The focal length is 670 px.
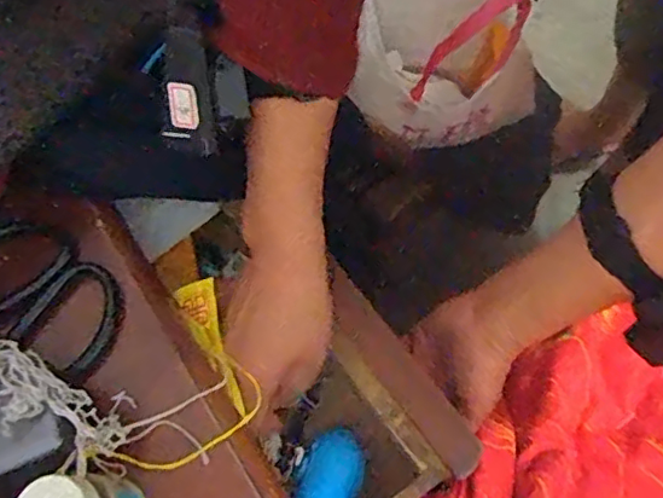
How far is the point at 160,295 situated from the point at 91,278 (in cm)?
4.3

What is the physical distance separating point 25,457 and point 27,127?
0.612ft

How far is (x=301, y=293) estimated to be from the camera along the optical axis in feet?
1.380

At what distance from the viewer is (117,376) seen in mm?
400

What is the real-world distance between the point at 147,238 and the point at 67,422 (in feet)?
0.622

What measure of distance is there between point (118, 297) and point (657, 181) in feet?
1.064

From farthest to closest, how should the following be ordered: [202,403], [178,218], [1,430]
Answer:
[178,218]
[202,403]
[1,430]

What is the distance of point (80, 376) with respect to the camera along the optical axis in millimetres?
396

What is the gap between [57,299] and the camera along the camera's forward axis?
0.419 m

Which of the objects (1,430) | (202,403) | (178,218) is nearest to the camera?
(1,430)

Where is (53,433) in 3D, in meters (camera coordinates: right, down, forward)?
(-0.138, 0.091, 0.338)

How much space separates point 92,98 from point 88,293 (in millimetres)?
119

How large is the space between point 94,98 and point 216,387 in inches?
7.51

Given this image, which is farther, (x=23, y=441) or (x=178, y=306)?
(x=178, y=306)

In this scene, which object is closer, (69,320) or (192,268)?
(69,320)

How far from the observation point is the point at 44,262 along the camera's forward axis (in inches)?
16.72

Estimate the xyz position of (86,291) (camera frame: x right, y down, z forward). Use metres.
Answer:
(-0.152, 0.027, 0.421)

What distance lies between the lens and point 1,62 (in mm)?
396

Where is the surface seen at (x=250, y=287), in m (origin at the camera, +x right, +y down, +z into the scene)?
(-0.049, 0.023, 0.413)

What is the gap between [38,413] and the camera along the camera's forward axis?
13.35 inches

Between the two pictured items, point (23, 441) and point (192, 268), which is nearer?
point (23, 441)

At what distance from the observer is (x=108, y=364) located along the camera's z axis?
1.322ft

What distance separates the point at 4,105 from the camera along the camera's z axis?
15.54 inches
